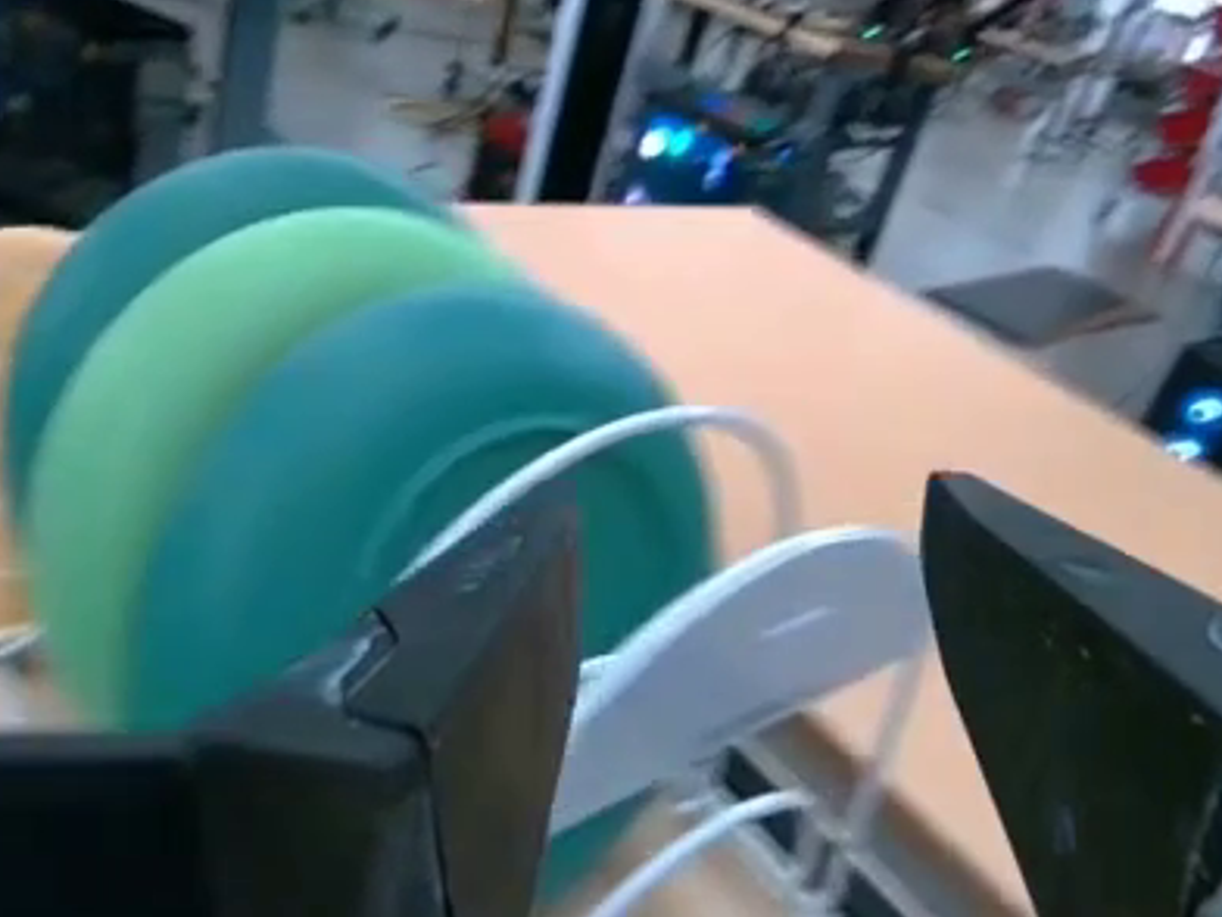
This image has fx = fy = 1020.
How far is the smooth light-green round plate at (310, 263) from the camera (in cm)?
35.4
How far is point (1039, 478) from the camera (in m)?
0.920
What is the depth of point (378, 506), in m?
0.323
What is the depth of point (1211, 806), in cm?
6.1
